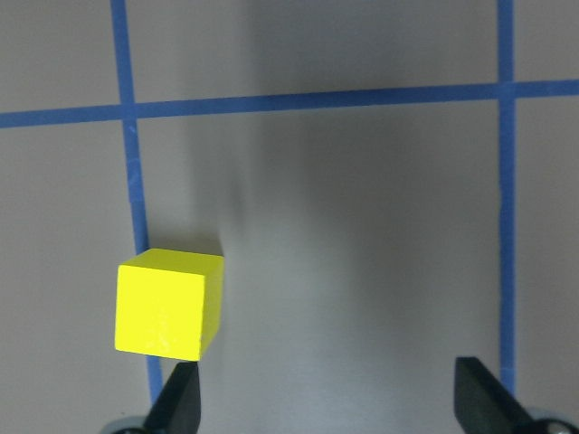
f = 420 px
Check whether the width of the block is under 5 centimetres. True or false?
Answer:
False.
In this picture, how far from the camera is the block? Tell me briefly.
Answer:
About 23.6 centimetres.
